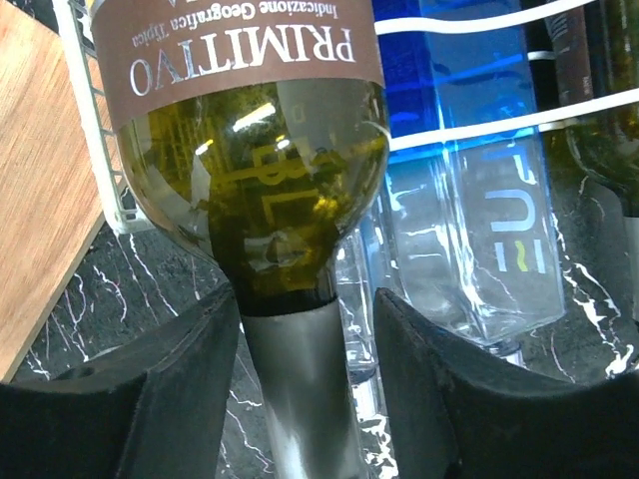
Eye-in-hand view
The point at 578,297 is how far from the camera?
About 10.7 inches.
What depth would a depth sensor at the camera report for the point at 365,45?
3.9 inches or so.
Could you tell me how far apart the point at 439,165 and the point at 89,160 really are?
That's roughly 7.9 inches.
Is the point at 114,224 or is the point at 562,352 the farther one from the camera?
The farther one is the point at 562,352.
